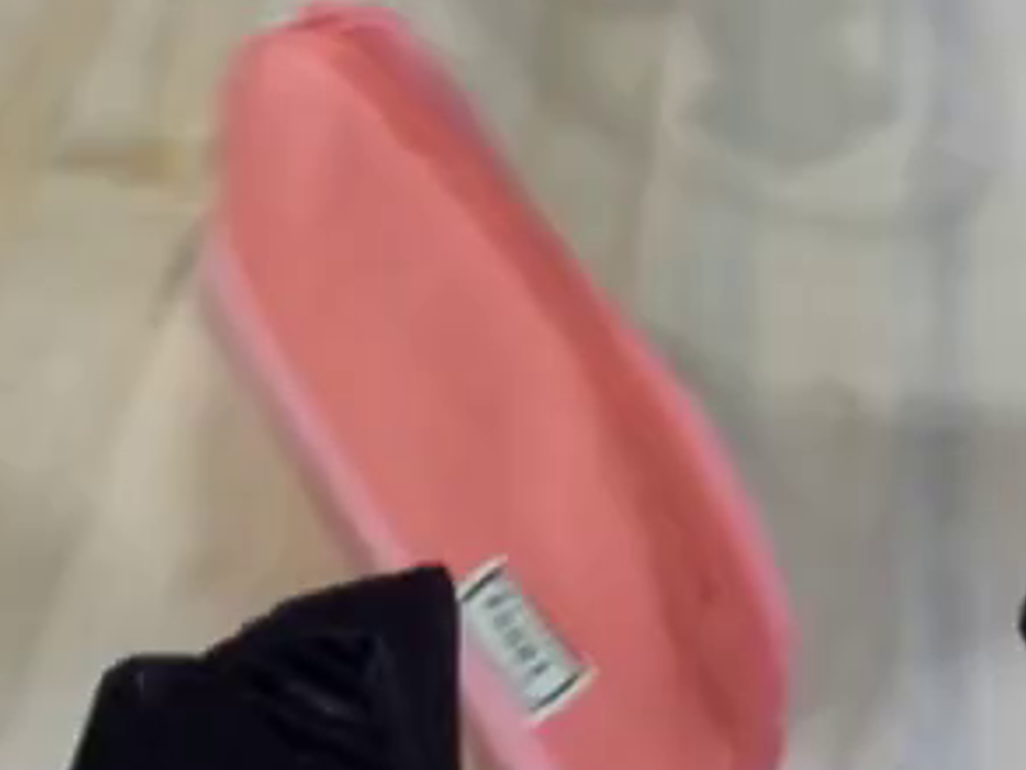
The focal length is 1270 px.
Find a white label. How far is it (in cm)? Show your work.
Position in the image: (516, 638)
Endpoints: (469, 582), (566, 702)
Span in the image = √((566 - 469)² + (702 - 582)²) = 154 px
True span ≈ 3.6 cm
Distance from the camera = focal length · true span / span in the image = 1270 · 3.6 / 154 = 29.7 cm
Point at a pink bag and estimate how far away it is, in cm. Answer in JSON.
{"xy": [509, 446], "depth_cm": 29.6}
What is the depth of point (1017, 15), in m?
0.504
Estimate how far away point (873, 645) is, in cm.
36.5
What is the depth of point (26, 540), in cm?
33.3
